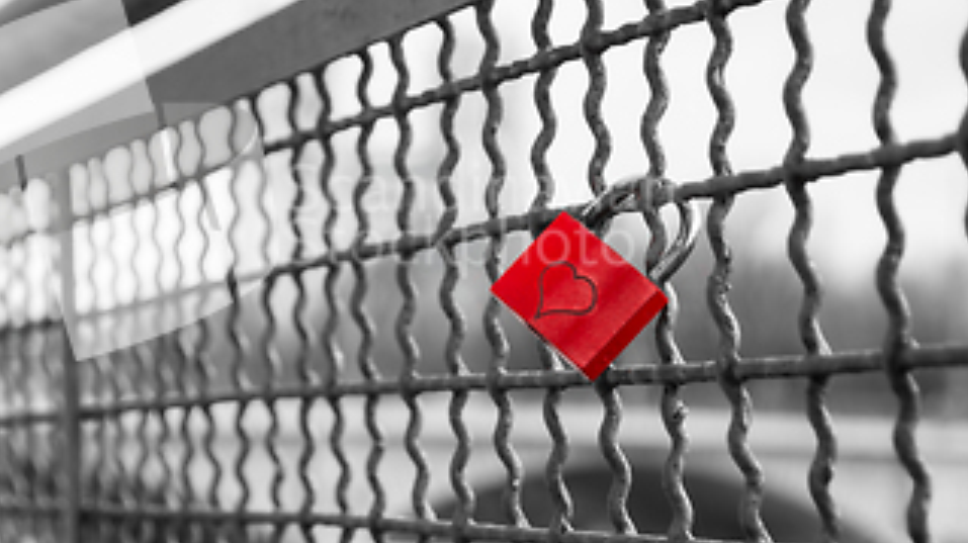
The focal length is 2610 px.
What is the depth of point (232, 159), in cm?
98.9
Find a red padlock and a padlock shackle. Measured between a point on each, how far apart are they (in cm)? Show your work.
Red padlock: at (593, 280), depth ≈ 80.5 cm
Padlock shackle: at (644, 204), depth ≈ 79.2 cm
Difference in the image plane ≈ 2.7 cm
Depth difference = 80.5 - 79.2 = 1.3 cm
Distance = sqrt(difference in the image plane^2 + depth difference^2) = sqrt(2.7^2 + 1.3^2) = 3.0 cm
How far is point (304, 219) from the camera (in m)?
0.949
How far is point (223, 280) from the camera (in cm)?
99.2
